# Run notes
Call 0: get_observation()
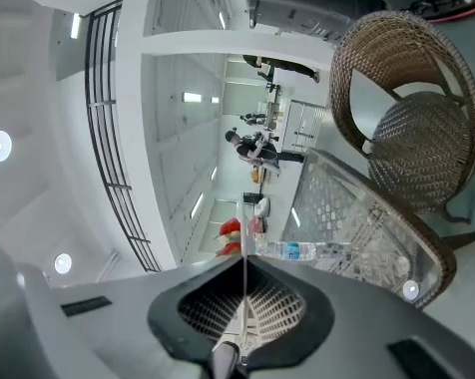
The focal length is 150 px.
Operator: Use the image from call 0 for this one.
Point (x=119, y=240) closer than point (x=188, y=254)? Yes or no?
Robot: Yes
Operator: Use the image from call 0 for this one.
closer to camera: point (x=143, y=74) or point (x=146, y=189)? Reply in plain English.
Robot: Of the two, point (x=143, y=74) and point (x=146, y=189), the one nearest the camera is point (x=143, y=74).
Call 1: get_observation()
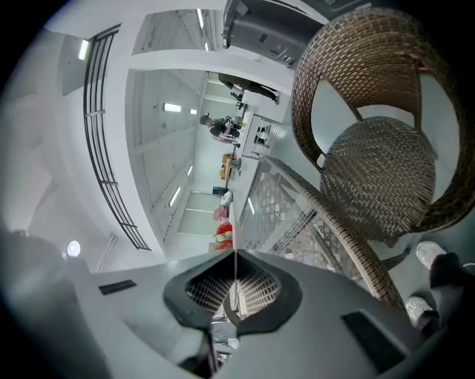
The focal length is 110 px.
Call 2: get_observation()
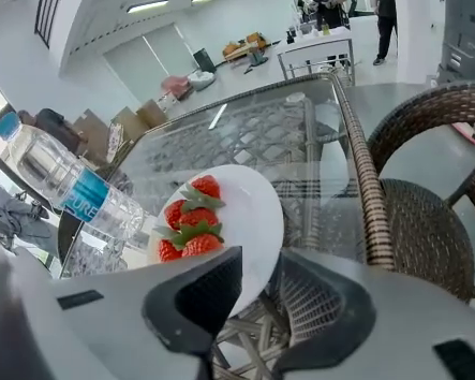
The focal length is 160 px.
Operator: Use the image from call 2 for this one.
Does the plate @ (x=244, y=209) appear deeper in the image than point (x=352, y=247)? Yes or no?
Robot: Yes
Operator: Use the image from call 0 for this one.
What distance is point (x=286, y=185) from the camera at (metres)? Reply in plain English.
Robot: The distance between the lens and point (x=286, y=185) is 3.65 meters.
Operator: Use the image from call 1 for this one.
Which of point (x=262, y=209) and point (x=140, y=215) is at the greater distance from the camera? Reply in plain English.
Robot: Of point (x=262, y=209) and point (x=140, y=215), the one with the larger depth is point (x=140, y=215).
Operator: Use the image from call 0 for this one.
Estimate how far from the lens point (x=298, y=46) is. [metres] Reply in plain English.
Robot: From the look of it, point (x=298, y=46) is 1.13 meters from the camera.
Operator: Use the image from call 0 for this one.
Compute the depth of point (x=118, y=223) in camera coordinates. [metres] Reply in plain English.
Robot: Point (x=118, y=223) is at a depth of 3.01 meters.
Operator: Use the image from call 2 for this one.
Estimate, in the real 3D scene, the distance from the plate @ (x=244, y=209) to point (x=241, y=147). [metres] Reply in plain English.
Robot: A string stretched from the plate @ (x=244, y=209) to point (x=241, y=147) would measure 0.10 meters.
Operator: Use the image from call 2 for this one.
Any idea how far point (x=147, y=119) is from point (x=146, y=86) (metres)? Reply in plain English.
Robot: The distance of point (x=147, y=119) from point (x=146, y=86) is about 1.06 meters.
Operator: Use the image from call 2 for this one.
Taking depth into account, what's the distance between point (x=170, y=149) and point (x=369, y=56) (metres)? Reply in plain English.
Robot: A straight line from point (x=170, y=149) to point (x=369, y=56) would be 3.25 meters long.
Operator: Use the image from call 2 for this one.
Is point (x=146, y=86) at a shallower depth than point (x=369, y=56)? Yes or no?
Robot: No
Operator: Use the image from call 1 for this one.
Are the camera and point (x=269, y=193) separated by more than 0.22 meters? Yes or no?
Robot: Yes
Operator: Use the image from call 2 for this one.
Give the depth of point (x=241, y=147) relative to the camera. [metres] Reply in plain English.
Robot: The depth of point (x=241, y=147) is 0.22 meters.
